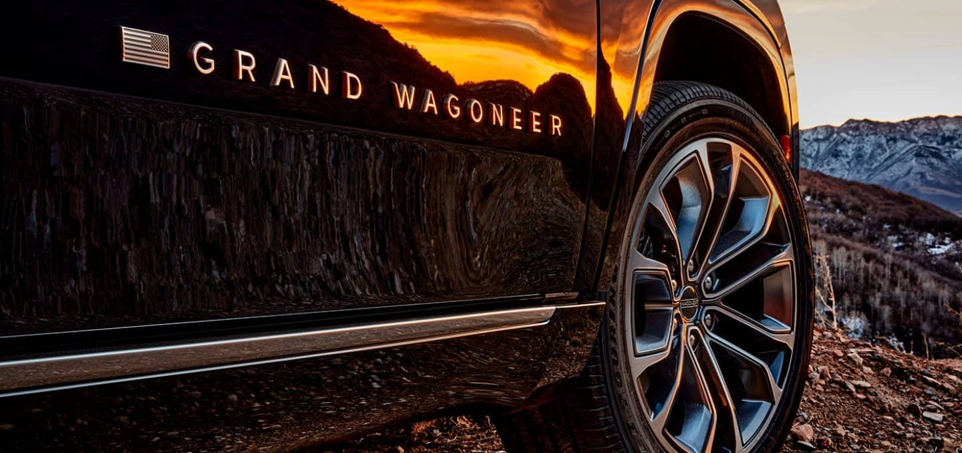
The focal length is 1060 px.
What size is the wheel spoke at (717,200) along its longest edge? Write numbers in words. Twenty-three centimetres.
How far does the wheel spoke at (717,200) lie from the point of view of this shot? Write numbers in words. One hundred eighty-four centimetres.
